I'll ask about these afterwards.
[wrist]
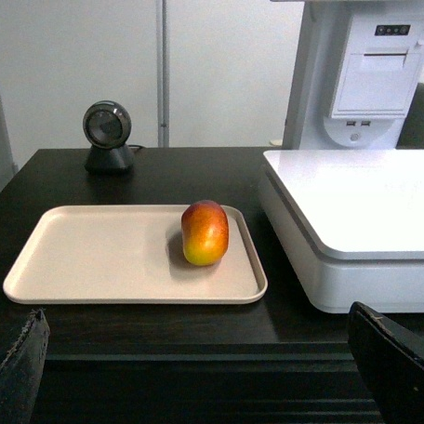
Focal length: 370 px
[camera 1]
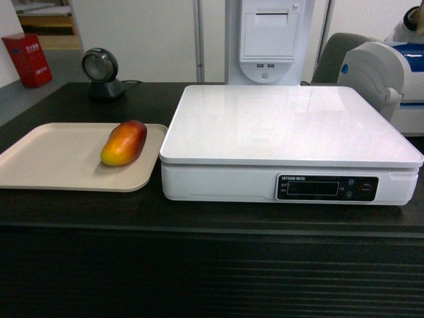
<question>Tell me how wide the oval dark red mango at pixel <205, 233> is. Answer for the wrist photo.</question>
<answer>The real-world width of the oval dark red mango at pixel <205, 233> is close to 57 millimetres.</answer>
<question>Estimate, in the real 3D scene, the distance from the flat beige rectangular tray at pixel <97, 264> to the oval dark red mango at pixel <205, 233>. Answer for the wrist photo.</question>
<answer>As the crow flies, the flat beige rectangular tray at pixel <97, 264> to the oval dark red mango at pixel <205, 233> is 143 millimetres.</answer>
